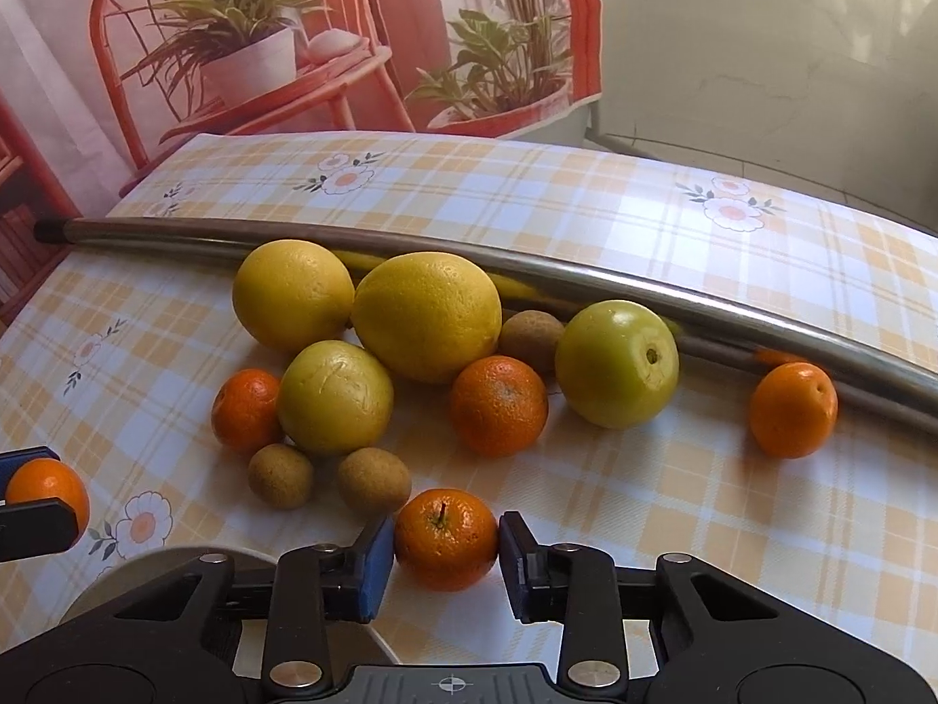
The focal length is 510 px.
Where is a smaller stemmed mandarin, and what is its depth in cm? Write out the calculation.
Pixel: (445, 535)
Edge pixels: (446, 489), (446, 591)
Apparent size = 591 - 489 = 102 px
Actual size: about 2.8 cm
Depth = focal length * actual size / apparent size = 510 * 2.8 / 102 = 14.0 cm
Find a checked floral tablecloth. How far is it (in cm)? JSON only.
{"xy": [740, 543], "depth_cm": 15.8}
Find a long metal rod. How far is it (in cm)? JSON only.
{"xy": [605, 282], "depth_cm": 20.1}
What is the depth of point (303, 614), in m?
0.072
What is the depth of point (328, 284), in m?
0.218
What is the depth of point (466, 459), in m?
0.201
